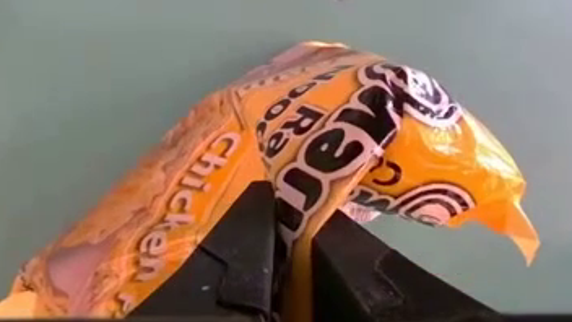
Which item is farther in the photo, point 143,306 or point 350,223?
point 350,223

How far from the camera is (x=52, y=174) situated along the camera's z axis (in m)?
0.167

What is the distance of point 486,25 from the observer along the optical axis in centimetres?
22.7

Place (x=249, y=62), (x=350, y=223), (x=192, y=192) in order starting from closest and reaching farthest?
(x=350, y=223)
(x=192, y=192)
(x=249, y=62)

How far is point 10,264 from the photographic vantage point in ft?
0.519

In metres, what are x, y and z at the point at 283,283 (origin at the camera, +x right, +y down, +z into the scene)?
(-0.001, 0.020, 0.091)

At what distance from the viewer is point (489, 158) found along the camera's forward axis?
0.338 ft

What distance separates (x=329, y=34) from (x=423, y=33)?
41 millimetres

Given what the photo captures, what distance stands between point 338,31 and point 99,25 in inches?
3.57

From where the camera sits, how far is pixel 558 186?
0.217 metres

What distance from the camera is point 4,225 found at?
0.525ft

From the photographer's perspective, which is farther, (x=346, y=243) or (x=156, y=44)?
(x=156, y=44)

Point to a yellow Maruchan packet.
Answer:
(371, 140)

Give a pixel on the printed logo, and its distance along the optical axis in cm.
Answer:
(314, 182), 9.4 cm

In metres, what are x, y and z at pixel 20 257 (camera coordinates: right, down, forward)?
(-0.083, 0.030, 0.159)

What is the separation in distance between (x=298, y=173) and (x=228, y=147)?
0.072ft

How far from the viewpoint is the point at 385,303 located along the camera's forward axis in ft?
0.210

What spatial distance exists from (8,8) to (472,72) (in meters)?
0.179

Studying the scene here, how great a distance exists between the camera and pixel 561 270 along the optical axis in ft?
0.686
